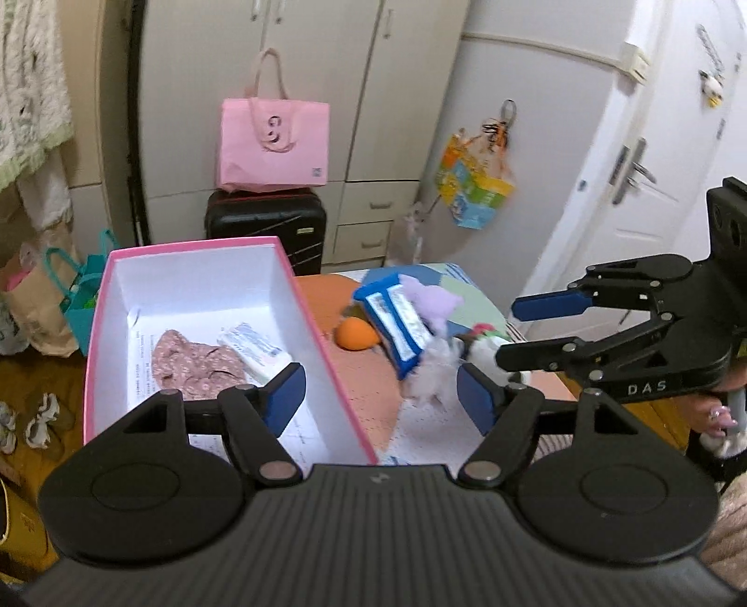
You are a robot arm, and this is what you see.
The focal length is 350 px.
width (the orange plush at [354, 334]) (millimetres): 46
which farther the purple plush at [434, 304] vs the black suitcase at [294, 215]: black suitcase
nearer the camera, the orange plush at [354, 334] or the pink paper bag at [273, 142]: orange plush
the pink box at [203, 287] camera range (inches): 15.5
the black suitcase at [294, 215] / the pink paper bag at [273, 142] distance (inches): 8.8
